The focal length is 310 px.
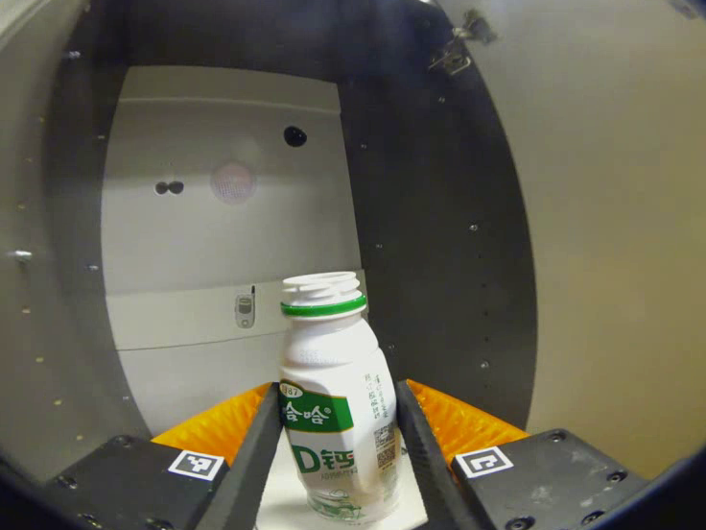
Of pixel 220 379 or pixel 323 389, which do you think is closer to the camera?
pixel 323 389

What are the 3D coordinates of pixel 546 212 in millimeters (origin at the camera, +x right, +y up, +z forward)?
(163, 45, 218)

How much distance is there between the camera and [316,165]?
0.437 meters

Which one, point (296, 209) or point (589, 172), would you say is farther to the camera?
point (296, 209)

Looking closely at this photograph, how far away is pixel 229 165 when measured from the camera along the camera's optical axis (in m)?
0.369

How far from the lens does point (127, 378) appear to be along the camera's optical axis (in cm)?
28.5

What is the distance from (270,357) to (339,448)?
313mm

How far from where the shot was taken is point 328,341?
0.373ft

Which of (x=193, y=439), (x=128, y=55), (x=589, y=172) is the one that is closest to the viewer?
(x=193, y=439)

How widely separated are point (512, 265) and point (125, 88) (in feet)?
1.802

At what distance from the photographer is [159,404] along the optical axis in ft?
1.006

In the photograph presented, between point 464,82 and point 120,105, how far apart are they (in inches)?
17.50

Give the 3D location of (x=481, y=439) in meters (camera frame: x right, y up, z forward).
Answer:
(0.044, -0.068, 0.083)

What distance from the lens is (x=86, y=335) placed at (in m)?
0.197

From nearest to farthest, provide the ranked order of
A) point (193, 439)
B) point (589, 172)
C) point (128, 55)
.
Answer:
point (193, 439) → point (589, 172) → point (128, 55)

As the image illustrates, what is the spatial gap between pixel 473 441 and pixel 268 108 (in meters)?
0.489

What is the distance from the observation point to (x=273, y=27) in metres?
0.260

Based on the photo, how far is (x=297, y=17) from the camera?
0.802 ft

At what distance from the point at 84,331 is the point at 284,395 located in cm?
22.6

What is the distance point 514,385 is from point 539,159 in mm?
242

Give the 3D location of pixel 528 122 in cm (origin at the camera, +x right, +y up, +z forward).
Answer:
(15.7, 13.6, 21.0)

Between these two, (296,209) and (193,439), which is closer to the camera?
(193,439)

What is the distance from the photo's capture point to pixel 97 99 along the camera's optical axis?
0.639ft
